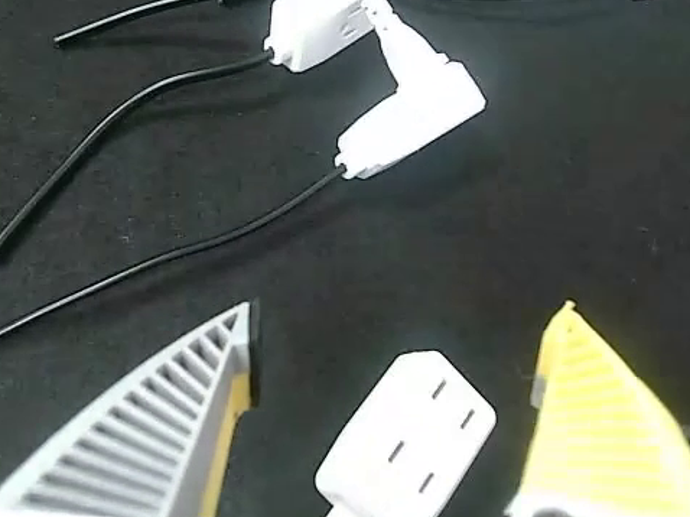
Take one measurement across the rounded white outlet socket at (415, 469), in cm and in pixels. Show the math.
Actual span ≈ 3.3 cm
Opposite edges: (350, 421), (451, 495)
Span in the image = √((451 − 350)² + (495 − 421)²) = 125 px
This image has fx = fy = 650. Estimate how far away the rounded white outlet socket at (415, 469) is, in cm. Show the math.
Distance from the camera = focal length × actual span ÷ span in the image = 650 × 3.3 ÷ 125 = 17.2 cm
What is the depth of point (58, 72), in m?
0.248
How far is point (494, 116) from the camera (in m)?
0.263
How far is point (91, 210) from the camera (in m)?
0.225
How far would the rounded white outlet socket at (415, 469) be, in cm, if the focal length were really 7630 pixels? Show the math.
Distance from the camera = focal length × actual span ÷ span in the image = 7630 × 3.3 ÷ 125 = 201.4 cm
